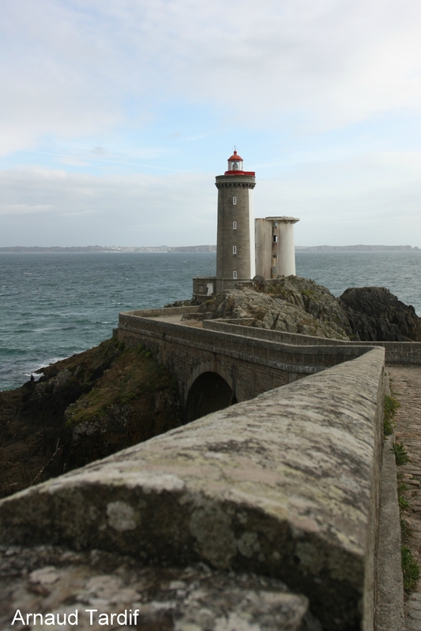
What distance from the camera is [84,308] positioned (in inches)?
2842

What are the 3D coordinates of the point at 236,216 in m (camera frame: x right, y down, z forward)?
(1.76, -6.68, 36.88)

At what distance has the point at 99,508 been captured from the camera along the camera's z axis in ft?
6.57

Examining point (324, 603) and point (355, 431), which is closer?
point (324, 603)

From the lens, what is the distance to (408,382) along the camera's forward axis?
12453 mm

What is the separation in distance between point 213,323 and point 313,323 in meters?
7.13

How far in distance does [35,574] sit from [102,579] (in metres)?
0.25

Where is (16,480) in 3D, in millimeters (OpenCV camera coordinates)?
(-6799, 5790, 19156)

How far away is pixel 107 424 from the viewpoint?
67.8 feet

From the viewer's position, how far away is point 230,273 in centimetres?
3794

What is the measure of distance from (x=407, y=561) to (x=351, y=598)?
3149mm

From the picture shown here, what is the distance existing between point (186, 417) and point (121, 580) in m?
19.5

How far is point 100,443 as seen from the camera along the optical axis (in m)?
20.2

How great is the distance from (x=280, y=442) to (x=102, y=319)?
61135 millimetres

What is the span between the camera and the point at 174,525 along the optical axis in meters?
1.94

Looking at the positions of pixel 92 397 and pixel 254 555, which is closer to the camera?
pixel 254 555

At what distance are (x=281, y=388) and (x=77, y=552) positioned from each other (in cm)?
366

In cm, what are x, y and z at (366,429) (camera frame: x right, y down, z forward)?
(97, 71, 339)

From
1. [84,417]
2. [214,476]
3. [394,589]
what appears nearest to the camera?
[214,476]

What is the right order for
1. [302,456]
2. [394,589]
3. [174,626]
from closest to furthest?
[174,626]
[302,456]
[394,589]

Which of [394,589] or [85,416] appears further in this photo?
[85,416]

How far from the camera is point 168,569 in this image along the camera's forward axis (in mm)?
1926

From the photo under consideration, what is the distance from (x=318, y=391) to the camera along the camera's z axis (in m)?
4.42
